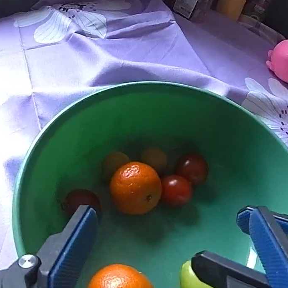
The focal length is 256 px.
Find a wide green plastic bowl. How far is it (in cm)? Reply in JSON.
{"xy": [280, 163], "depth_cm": 19.9}
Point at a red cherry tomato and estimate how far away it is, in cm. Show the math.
Pixel: (176, 190)
Edges: (176, 206), (177, 175)
Span in pixels = √((177 − 176)² + (206 − 175)²) = 31 px
Real span ≈ 2.6 cm
Depth = focal length × real span ÷ span in pixels = 256 × 2.6 ÷ 31 = 21.5 cm
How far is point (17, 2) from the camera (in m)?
0.356
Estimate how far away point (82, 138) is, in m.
0.185
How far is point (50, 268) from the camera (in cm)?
7.4
